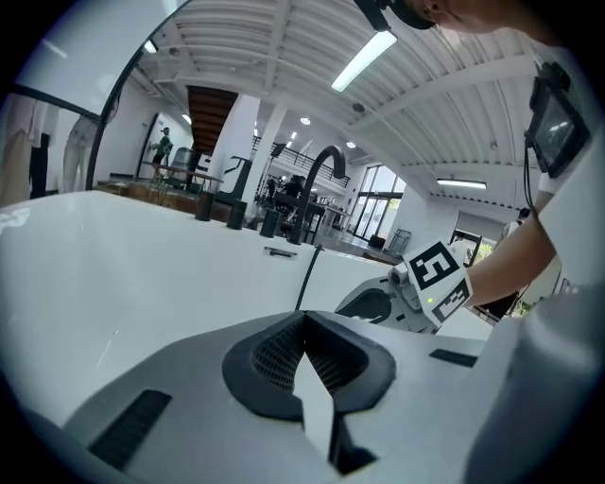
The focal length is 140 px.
From the camera, the surface at column 296, row 241 is more distant than the surface at column 184, row 233 by fifteen centimetres.
Out of the surface at column 287, row 221 and the surface at column 401, row 222, closest to the camera is the surface at column 287, row 221.
The z-distance from the camera to the surface at column 234, row 126 is two hundred forty-one centimetres.
The surface at column 415, row 191 sits three hundred eighty-three centimetres from the camera.
The surface at column 395, row 146 lies at roughly two hundred sixty-eight centimetres from the camera.
